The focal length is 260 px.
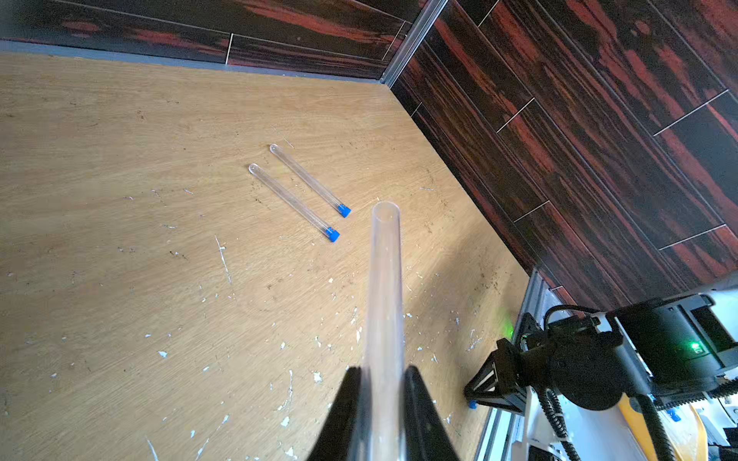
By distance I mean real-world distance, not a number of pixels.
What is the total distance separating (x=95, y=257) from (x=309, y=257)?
0.21 metres

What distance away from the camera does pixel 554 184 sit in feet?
2.23

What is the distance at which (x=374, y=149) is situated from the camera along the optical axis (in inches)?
23.92

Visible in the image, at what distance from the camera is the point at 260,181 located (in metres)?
0.38

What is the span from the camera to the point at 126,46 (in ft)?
1.15

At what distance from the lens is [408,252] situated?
19.67 inches

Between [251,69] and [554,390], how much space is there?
67.2 centimetres

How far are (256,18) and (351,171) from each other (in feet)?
0.92

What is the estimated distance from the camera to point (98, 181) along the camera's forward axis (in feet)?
0.88

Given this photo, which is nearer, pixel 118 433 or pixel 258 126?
pixel 118 433

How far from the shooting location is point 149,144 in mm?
316

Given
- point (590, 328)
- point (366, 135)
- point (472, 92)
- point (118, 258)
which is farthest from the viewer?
point (472, 92)

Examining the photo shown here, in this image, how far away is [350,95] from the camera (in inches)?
26.16

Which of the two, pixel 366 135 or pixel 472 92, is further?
pixel 472 92

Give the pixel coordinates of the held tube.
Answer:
(385, 287)

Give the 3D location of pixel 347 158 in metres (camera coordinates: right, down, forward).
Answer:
(-0.062, -0.144, 0.530)

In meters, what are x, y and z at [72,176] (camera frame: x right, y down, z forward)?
(-0.305, -0.054, 0.258)

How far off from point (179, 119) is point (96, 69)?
0.315 feet
